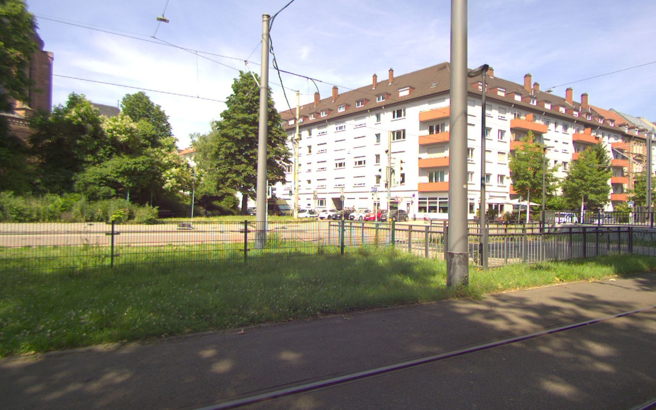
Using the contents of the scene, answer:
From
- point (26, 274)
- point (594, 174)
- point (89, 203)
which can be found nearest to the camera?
point (26, 274)

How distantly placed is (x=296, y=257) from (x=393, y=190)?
141 feet

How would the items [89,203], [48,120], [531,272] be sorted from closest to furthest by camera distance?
[531,272], [89,203], [48,120]

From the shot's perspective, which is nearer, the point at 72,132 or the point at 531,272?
the point at 531,272

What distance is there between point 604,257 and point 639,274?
1.60m

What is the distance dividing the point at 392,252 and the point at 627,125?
83.5 metres

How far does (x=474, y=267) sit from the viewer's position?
8340mm

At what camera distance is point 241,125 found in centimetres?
3919

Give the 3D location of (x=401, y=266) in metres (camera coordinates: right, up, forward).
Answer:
(1.59, -1.29, 8.08)

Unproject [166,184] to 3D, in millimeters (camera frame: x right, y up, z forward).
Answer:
(-13371, 1630, 30502)

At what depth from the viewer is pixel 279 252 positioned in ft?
33.1

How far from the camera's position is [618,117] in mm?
76269

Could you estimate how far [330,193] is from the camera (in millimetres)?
60000

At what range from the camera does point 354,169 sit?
56.3 meters

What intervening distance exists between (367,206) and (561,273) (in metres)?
42.2

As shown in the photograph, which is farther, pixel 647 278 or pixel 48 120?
pixel 48 120

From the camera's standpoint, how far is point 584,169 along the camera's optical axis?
41.8 m

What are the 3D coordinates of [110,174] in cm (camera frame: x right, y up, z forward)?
(-1718, 227, 2898)

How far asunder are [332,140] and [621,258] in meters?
51.6

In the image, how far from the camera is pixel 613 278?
8031 mm

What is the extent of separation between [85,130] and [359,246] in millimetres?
32160

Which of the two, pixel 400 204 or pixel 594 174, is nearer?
pixel 594 174

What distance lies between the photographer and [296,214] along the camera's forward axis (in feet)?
127
